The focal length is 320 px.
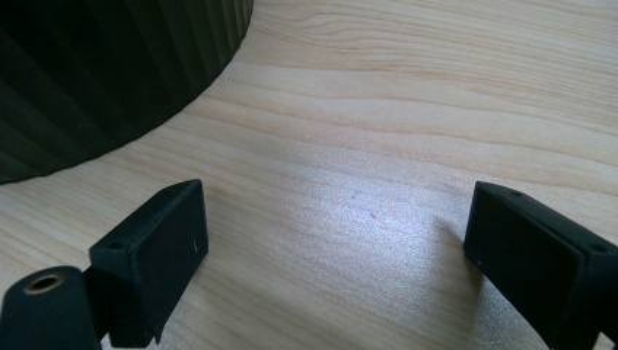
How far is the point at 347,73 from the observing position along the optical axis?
135mm

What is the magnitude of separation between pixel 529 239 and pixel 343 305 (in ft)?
0.166

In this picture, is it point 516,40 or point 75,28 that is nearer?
point 75,28

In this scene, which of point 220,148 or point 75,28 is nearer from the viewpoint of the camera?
point 75,28

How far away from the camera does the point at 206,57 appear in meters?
0.121

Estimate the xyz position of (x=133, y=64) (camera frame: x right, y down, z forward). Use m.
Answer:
(-0.054, -0.034, 0.098)

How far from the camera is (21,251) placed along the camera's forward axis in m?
0.098

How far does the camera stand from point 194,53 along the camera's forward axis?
114 mm

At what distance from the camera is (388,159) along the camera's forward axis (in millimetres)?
115

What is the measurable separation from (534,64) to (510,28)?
0.025 meters

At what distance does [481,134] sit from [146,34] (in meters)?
0.121

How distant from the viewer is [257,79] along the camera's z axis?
5.24 inches

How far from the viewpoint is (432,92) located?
0.130 m

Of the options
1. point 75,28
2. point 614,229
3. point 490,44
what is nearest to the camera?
point 75,28

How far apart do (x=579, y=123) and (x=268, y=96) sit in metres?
0.123

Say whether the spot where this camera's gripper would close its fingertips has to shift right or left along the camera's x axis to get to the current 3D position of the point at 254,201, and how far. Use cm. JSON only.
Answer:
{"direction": "left", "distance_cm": 2.7}

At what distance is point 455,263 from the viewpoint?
3.83 inches

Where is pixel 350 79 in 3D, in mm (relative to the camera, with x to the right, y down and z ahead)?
(18, -40, 133)

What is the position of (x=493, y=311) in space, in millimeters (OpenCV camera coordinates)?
(53, 39, 91)

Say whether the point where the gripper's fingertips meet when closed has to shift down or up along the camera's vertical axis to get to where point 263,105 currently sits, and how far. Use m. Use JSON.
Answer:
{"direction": "up", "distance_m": 0.034}

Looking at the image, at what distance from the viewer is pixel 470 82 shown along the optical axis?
0.133 meters

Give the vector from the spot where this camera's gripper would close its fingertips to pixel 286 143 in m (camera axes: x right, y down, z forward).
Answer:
(-0.017, -0.018, 0.006)

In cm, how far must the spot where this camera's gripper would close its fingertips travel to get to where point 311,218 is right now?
1.4

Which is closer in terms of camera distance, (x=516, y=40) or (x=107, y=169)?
(x=107, y=169)

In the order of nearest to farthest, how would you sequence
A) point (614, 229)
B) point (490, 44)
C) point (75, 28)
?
point (75, 28) → point (614, 229) → point (490, 44)

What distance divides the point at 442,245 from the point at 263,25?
0.405 feet
